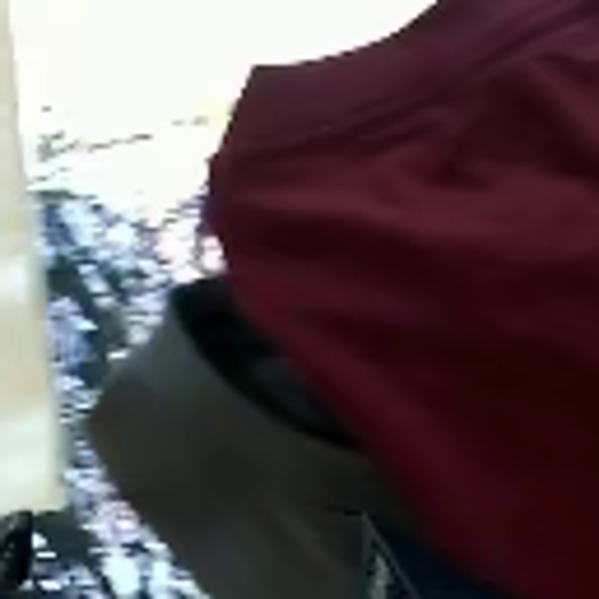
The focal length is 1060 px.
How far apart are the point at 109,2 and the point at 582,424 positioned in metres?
0.252

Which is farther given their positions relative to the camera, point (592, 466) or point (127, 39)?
point (127, 39)

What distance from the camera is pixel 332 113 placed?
1.147 ft

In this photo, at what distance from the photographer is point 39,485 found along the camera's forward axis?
1.292 feet

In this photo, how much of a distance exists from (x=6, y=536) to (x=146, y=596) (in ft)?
0.833

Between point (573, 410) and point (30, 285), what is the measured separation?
213 mm

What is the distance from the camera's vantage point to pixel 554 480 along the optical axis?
12.31 inches

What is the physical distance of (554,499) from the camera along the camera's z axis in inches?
12.28

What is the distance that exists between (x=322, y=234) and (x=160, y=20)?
0.486 ft

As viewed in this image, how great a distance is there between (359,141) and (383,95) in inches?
0.63

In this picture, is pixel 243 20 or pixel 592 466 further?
pixel 243 20

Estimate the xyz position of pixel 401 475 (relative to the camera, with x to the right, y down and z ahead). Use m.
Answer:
(0.030, 0.052, 0.318)

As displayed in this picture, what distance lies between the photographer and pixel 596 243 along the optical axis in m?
0.323

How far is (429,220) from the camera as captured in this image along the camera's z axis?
32.9 cm

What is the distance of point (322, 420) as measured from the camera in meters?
0.345

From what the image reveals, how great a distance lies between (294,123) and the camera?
0.353 meters

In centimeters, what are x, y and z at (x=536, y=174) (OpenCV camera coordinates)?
(6.9, -3.6, 33.1)

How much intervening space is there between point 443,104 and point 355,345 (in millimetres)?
79

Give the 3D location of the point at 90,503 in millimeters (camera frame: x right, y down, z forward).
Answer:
(-79, 78, 396)

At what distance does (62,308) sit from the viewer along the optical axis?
16.33 inches
